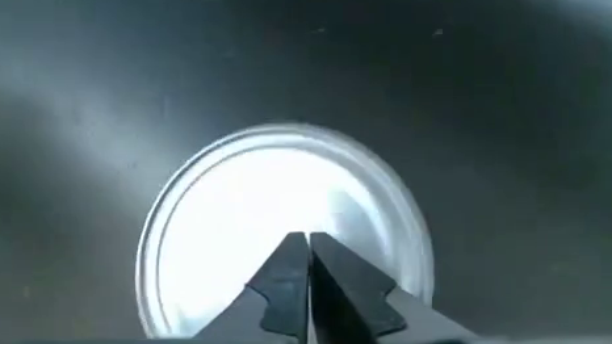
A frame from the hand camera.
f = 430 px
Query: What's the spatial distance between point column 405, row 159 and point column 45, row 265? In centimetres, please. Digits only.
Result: 15
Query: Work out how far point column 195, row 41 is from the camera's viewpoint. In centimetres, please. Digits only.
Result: 18
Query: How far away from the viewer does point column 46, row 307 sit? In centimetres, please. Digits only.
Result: 16
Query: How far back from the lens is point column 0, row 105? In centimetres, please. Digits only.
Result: 18
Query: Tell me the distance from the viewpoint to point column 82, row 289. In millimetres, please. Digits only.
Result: 164
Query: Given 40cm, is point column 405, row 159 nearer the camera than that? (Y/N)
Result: Y
